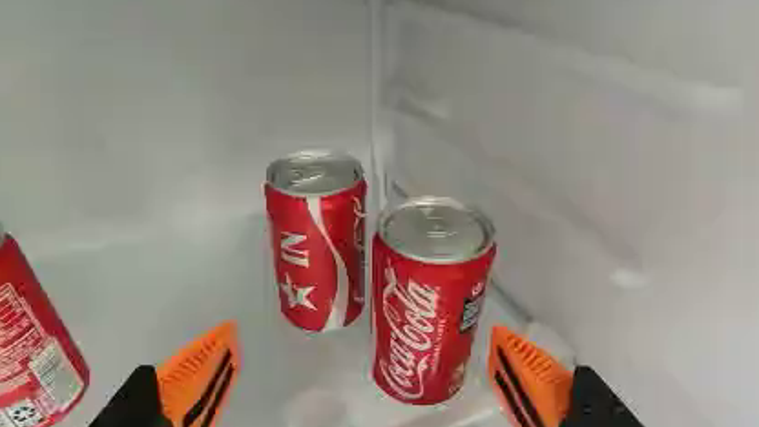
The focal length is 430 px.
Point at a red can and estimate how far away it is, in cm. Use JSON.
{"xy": [316, 188], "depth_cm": 23.2}
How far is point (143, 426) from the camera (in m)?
0.120
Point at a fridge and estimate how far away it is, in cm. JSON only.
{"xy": [624, 28], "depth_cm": 18.8}
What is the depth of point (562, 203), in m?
0.244
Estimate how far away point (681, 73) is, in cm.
17.2
